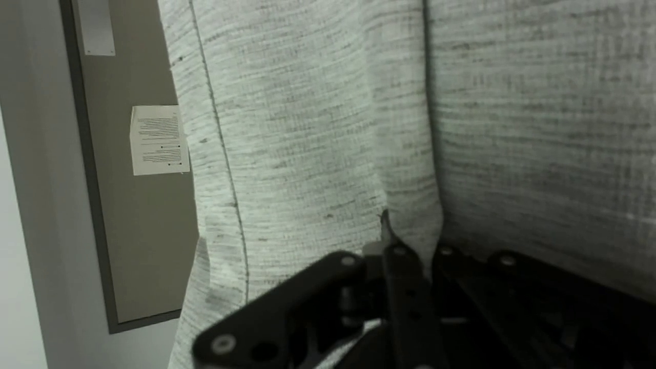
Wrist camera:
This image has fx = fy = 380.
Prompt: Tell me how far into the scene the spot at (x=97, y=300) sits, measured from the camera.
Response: 151 cm.

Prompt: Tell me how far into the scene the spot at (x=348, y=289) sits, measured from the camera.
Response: 12 cm.

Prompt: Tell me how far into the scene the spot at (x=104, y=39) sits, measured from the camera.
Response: 144 cm.

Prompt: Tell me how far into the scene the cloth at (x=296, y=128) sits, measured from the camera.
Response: 17 cm.

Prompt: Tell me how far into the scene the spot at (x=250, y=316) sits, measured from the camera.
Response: 9 cm.

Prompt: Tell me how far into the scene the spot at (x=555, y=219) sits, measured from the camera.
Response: 12 cm.

